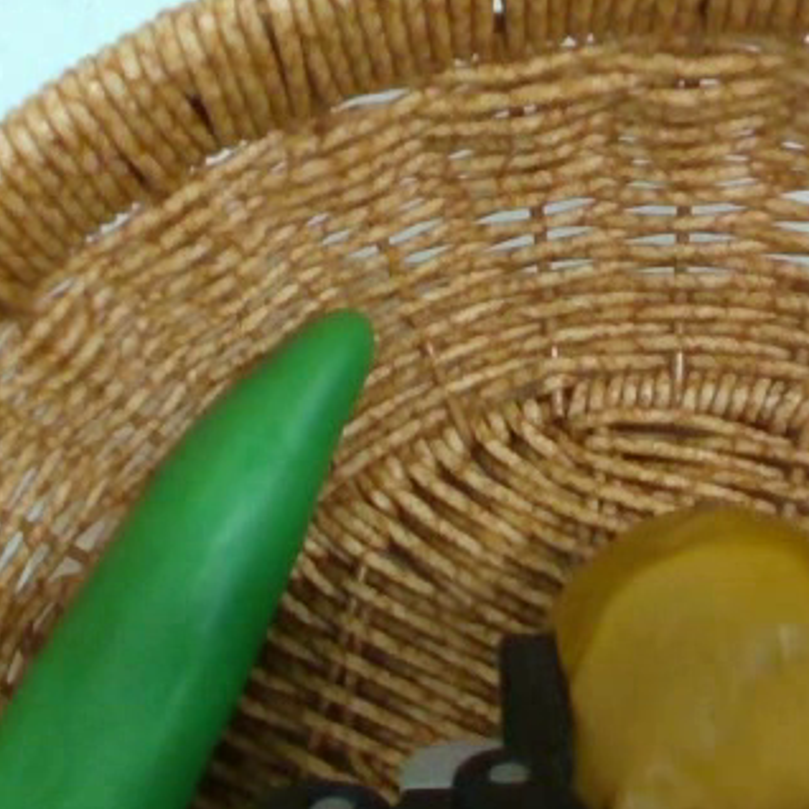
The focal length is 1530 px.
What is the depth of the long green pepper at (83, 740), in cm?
21.9
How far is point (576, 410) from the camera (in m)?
0.24
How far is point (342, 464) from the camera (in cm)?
24.8
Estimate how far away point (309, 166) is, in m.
0.21
